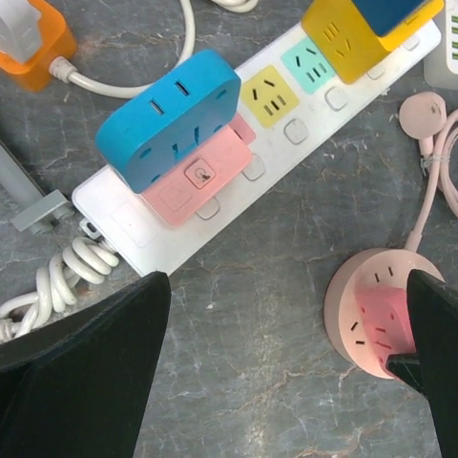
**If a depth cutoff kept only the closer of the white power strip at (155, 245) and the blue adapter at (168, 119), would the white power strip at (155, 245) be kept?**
No.

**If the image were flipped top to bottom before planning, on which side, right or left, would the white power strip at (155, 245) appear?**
Left.

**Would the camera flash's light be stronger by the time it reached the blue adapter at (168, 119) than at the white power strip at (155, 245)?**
Yes.

